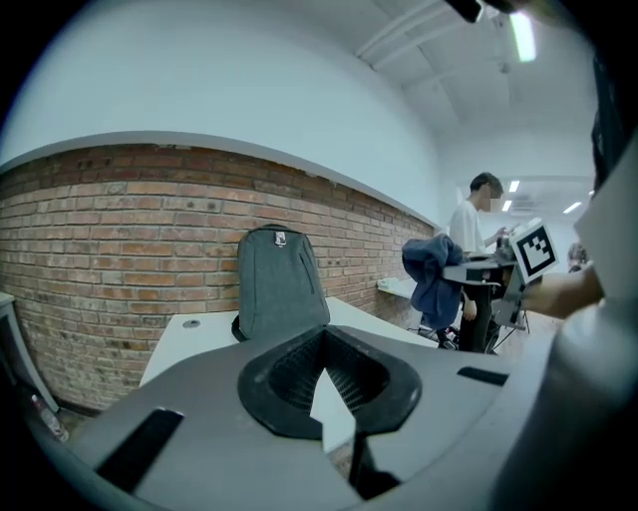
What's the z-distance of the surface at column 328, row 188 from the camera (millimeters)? around 806 millimeters
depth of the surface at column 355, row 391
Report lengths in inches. around 2.8 inches
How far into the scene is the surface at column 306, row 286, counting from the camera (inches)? around 18.8 inches
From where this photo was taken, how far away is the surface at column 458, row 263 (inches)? around 8.1 inches
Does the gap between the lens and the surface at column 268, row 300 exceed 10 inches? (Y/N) Y
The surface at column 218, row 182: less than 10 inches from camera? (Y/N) N
